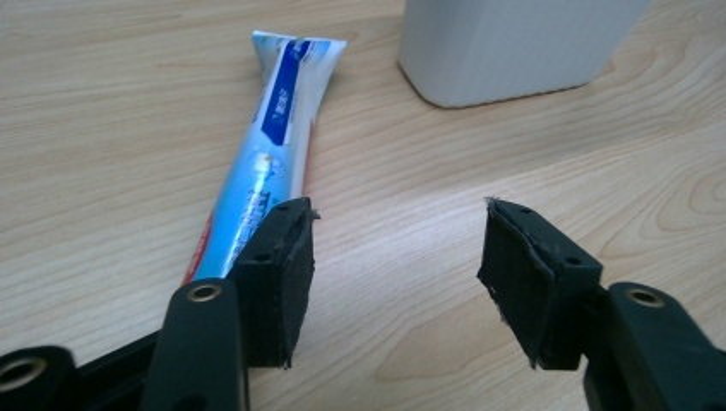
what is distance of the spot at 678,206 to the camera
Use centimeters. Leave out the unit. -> 21.2
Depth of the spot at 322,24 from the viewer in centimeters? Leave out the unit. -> 28.5
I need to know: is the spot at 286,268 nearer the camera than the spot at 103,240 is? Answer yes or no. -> yes
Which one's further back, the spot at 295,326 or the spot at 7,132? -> spot at 7,132
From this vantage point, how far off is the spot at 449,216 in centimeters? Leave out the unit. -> 19.1
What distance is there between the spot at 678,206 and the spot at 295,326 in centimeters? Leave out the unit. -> 23.7
